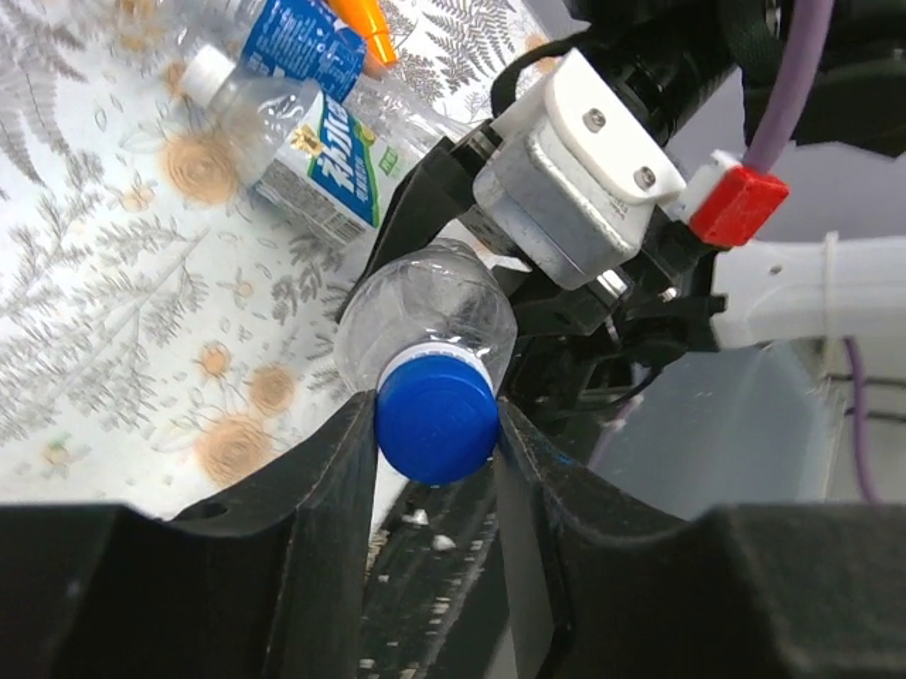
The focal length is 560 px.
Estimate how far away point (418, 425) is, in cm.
12.9
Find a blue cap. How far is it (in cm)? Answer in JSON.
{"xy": [439, 420], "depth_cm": 12.9}
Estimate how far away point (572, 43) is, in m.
0.214
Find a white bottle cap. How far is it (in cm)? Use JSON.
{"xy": [205, 74], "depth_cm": 30.0}
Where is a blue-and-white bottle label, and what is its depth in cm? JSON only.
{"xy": [300, 41], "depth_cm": 32.3}
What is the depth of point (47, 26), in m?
0.299
